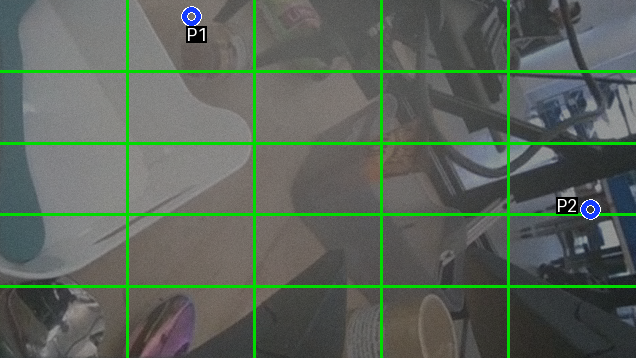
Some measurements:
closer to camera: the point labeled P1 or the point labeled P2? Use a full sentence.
The nearer to the camera, of the point labeled P1 and the point labeled P2, is the point labeled P1.
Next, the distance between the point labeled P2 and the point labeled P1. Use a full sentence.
The direct distance between the point labeled P2 and the point labeled P1 works out to 4.449 m.
